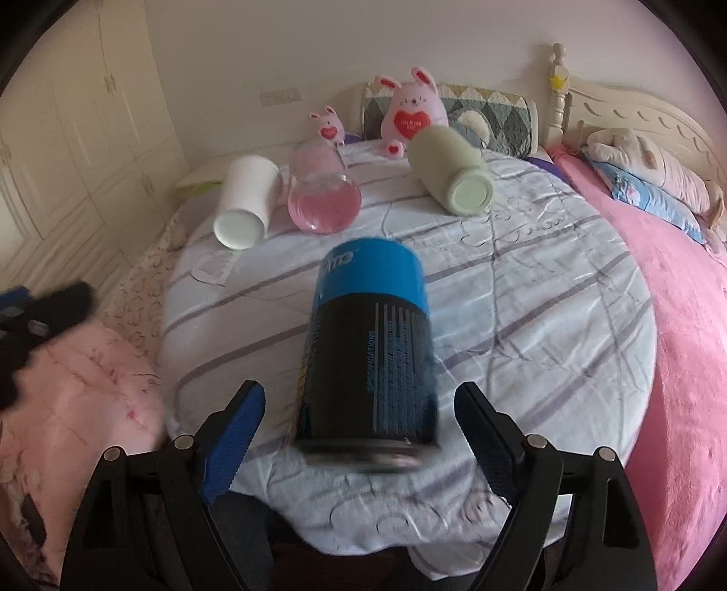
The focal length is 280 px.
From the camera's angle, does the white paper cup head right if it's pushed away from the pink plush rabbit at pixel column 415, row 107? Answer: no
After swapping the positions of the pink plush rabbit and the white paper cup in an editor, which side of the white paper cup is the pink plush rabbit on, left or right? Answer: left
